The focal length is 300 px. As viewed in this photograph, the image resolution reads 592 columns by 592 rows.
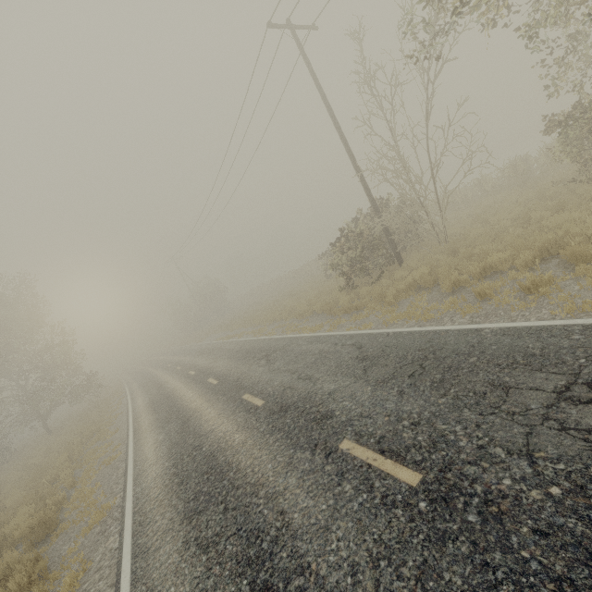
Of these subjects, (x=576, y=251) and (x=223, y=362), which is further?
(x=223, y=362)

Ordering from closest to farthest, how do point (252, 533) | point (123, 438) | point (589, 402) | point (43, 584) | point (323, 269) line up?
point (589, 402) → point (252, 533) → point (43, 584) → point (123, 438) → point (323, 269)

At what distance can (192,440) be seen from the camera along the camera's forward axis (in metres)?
8.12

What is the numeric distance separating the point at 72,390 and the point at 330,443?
2975 cm

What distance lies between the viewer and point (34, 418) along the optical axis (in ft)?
91.4

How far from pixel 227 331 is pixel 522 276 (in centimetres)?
2460

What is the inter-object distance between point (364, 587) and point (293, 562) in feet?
3.14

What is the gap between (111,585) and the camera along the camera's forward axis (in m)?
4.94

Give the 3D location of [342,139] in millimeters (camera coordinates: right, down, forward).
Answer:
(2150, -7217, 13625)

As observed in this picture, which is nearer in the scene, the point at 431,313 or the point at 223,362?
the point at 431,313

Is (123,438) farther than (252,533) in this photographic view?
Yes

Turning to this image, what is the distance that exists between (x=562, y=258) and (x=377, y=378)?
16.3 ft

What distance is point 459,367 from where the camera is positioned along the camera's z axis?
5.02 m

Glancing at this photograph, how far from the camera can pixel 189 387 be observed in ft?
46.3

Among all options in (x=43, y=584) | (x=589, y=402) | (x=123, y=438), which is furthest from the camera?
(x=123, y=438)

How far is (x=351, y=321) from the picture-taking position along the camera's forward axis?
36.4 feet

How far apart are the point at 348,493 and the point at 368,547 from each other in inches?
29.3

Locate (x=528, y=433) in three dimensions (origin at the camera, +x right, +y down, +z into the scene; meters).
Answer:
(2.59, 1.53, 3.30)

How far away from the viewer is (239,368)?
488 inches

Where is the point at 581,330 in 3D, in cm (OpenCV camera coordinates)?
(426, 52, 441)

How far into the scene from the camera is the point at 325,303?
14883 millimetres
